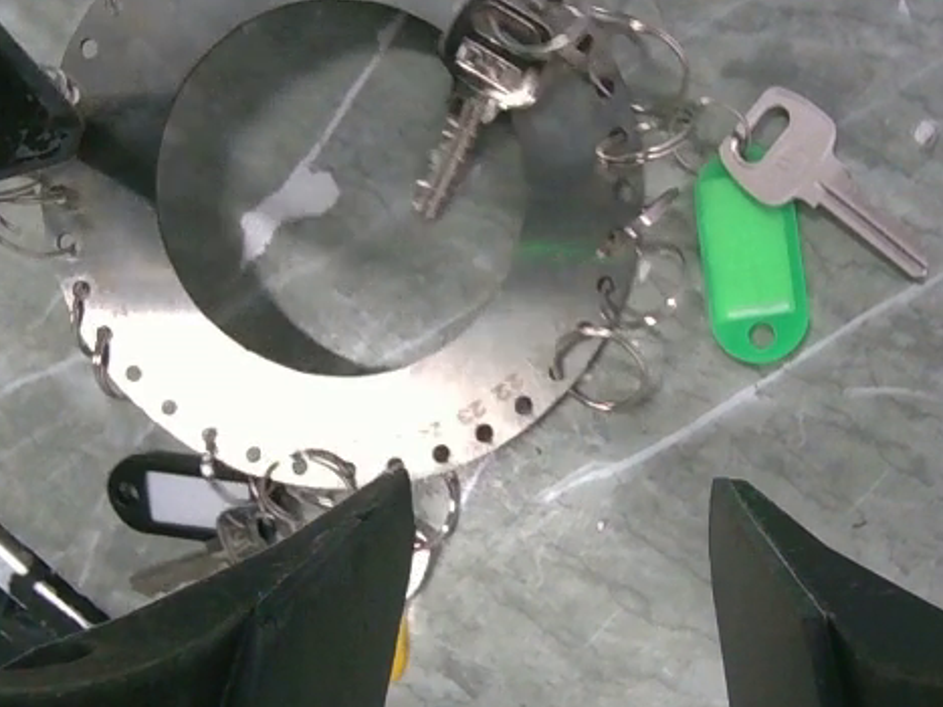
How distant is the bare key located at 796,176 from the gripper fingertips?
About 94 millimetres.

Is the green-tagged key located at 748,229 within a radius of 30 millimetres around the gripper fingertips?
Nope.

